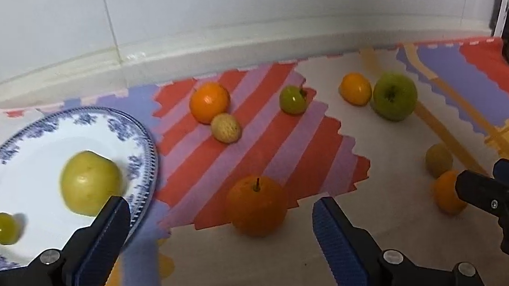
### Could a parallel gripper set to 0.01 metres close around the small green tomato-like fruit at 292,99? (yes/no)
no

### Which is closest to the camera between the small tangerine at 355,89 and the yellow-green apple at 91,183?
the yellow-green apple

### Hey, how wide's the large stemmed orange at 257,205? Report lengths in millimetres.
41 millimetres

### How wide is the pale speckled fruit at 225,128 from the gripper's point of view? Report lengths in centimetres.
2.4 centimetres

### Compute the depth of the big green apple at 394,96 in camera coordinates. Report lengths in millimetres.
243 millimetres

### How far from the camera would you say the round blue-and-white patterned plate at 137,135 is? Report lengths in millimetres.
250 millimetres

